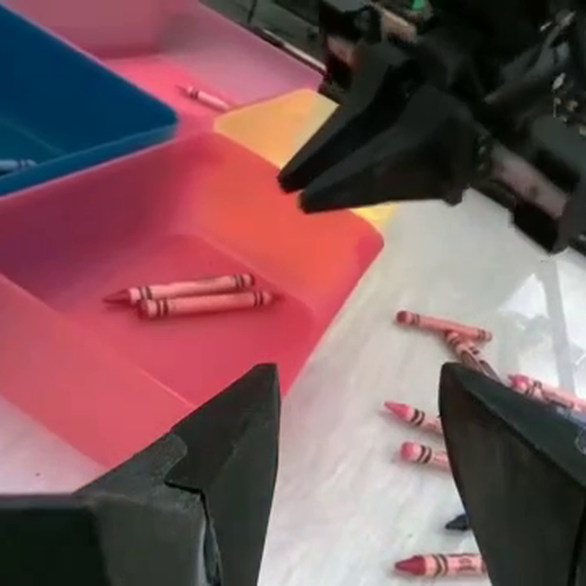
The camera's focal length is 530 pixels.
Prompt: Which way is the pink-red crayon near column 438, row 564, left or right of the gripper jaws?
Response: right

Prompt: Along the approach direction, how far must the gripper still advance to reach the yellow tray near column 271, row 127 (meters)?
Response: about 0.367 m

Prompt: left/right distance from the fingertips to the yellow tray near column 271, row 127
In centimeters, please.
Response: left: 4.5 cm

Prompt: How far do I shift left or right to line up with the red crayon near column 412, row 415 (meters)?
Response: right: 0.047 m

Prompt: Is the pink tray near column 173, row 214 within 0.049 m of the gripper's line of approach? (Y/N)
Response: N

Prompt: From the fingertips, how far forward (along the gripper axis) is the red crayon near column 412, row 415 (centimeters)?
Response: about 16.4 cm

